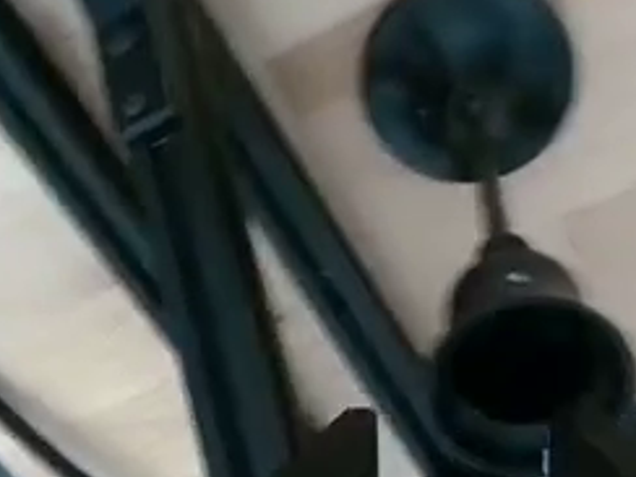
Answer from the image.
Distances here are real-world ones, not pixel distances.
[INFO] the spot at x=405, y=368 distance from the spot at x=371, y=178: 75 mm.
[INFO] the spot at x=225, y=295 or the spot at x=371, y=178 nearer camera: The spot at x=225, y=295.
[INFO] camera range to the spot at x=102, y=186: 316 mm.
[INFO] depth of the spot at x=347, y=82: 290 mm.
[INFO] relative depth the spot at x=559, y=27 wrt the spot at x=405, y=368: -60 mm.
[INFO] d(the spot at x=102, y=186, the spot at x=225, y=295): 103 mm.
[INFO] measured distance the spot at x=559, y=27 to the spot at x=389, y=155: 70 mm.
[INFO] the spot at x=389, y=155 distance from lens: 295 mm.
